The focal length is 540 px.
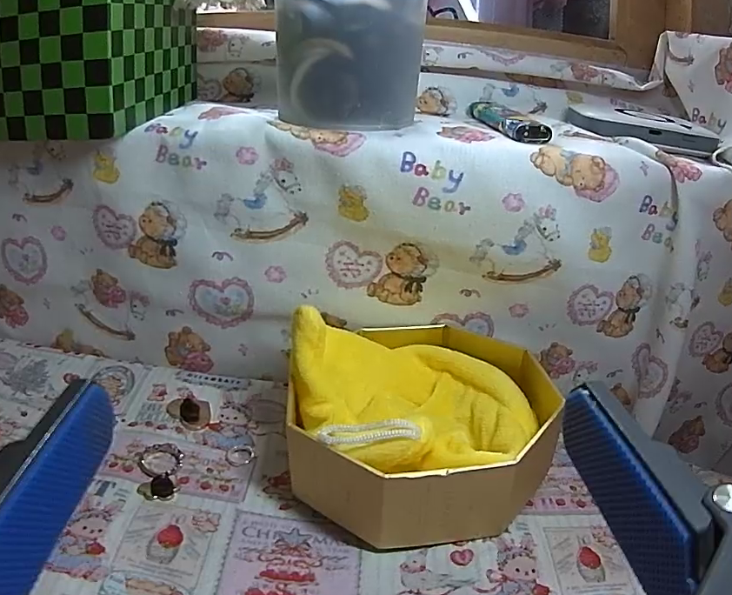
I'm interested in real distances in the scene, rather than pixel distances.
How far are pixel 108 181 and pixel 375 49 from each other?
155mm

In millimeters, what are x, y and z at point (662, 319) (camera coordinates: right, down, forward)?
(166, 17, 268)

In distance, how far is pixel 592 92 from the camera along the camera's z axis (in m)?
0.33

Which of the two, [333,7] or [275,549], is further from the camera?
[333,7]

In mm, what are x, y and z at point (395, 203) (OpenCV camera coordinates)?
(14, -45, 253)

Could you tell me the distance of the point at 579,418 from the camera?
104mm

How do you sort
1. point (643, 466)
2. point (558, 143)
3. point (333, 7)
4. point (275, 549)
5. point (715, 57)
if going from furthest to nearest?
point (715, 57)
point (558, 143)
point (333, 7)
point (275, 549)
point (643, 466)

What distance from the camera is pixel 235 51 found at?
32.5cm

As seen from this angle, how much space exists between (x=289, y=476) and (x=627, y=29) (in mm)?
402

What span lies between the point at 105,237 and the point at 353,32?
0.17 m

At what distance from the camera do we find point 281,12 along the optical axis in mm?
243

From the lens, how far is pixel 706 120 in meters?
0.29

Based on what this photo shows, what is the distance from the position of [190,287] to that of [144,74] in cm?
11.8

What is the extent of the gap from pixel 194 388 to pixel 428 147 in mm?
180

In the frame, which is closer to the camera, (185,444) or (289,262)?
(185,444)

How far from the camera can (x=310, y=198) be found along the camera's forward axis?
0.26 metres

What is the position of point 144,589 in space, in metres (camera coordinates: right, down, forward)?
(-0.081, 0.113, 0.168)

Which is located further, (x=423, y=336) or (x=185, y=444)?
(x=423, y=336)

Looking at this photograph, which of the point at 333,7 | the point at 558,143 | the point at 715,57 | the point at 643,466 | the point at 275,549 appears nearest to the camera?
the point at 643,466

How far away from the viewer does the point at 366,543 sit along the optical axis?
20.2 cm

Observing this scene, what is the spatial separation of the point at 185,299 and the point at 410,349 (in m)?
0.12

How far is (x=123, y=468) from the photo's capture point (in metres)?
0.22

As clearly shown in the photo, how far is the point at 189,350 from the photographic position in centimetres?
29.9
